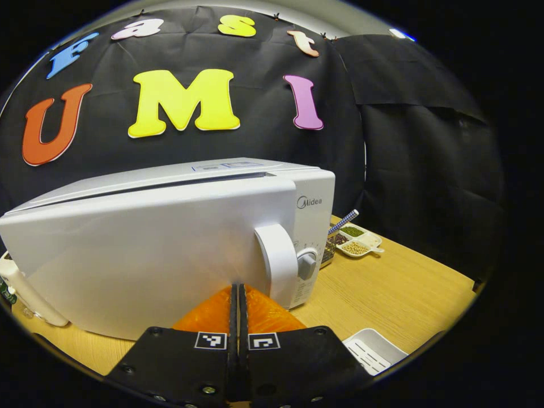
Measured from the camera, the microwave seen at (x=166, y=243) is 10 cm away.
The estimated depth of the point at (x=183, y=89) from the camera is 40 cm.
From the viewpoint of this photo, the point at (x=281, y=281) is 12 cm away.
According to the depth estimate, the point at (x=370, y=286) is 29 cm from the camera.
